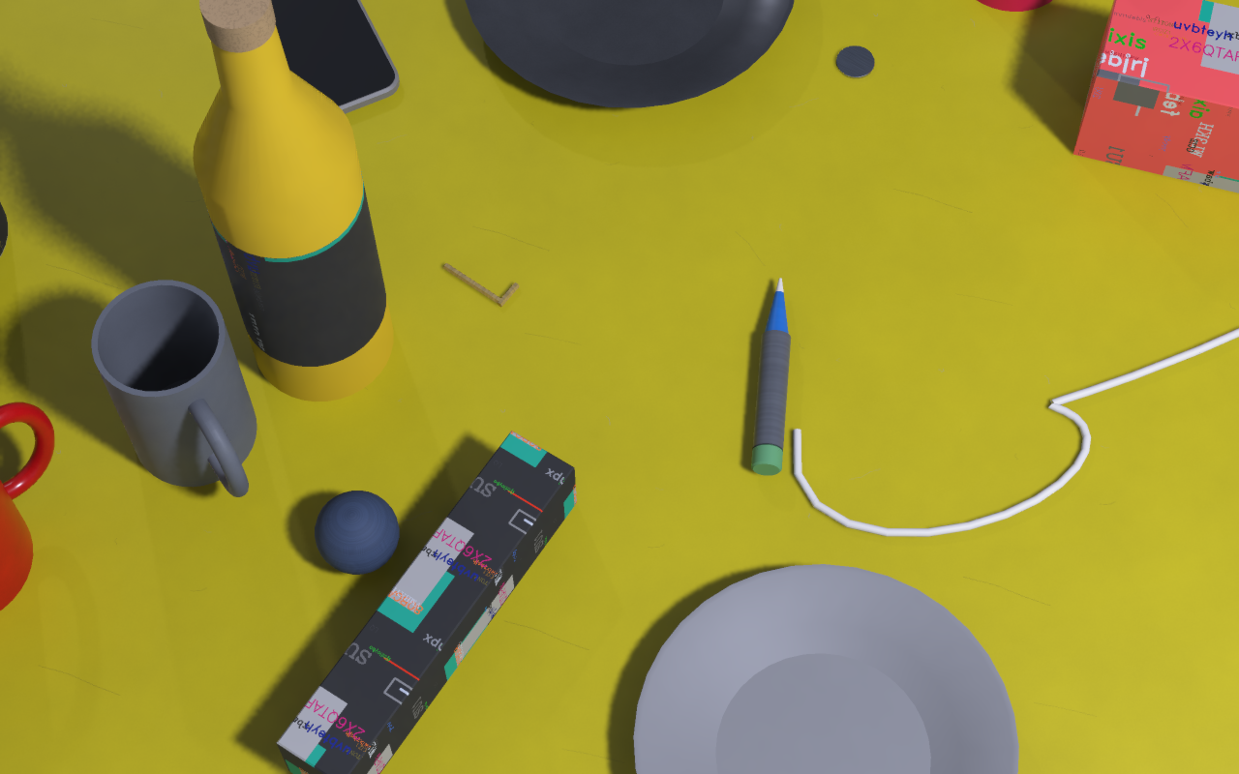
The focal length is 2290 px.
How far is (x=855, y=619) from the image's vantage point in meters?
1.147

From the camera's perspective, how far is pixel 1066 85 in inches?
51.55

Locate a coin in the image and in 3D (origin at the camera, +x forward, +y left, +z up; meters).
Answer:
[855, 62], at (1.316, -0.136, 0.187)

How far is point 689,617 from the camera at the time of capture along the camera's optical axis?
113.6cm

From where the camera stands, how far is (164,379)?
3.985ft

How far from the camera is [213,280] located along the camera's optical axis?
49.46 inches

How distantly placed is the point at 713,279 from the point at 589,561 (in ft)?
0.592

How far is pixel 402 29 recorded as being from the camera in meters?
1.333

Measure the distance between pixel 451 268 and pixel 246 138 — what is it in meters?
0.242

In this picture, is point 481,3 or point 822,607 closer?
point 822,607

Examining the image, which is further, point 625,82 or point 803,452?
point 625,82

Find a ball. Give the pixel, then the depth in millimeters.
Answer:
(356, 532), 1141 millimeters

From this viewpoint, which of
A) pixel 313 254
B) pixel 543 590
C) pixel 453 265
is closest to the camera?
pixel 313 254

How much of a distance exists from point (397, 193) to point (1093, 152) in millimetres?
390

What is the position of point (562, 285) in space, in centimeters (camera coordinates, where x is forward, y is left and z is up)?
(125.2, 3.1, 5.5)

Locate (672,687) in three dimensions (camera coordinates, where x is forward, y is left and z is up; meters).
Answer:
(1.126, -0.026, -0.148)

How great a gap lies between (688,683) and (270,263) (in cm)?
29.0

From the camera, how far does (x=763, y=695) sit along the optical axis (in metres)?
1.138

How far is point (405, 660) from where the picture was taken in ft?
3.628
